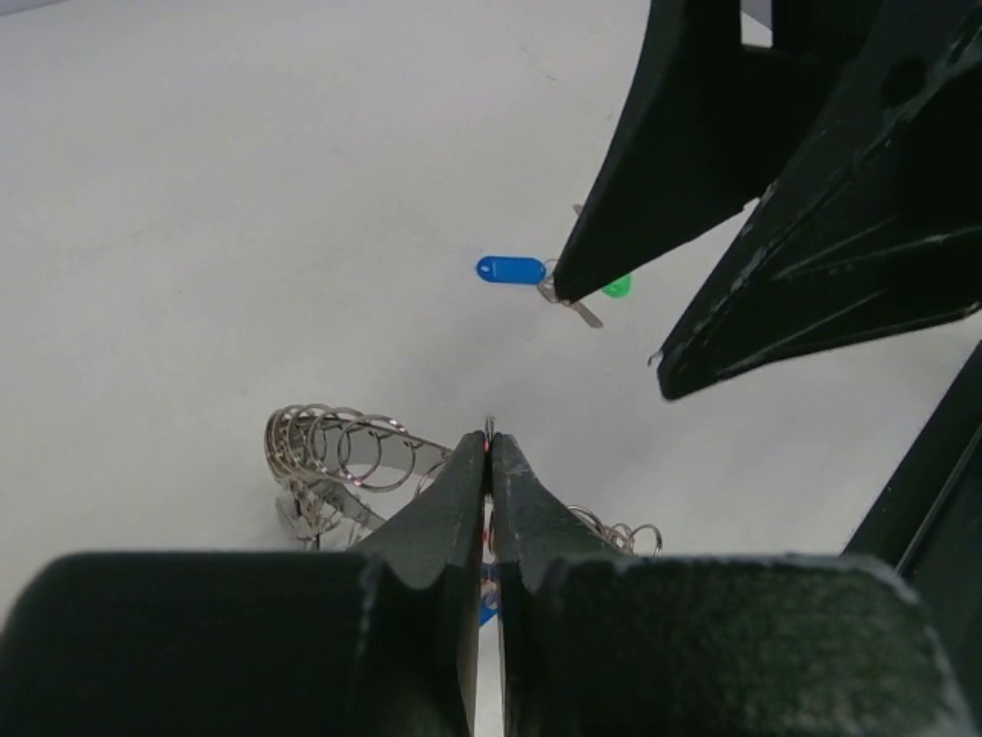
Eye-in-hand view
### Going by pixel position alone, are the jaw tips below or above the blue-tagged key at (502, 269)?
below

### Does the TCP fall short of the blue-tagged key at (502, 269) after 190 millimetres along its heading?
yes

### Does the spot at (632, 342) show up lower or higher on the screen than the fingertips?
higher

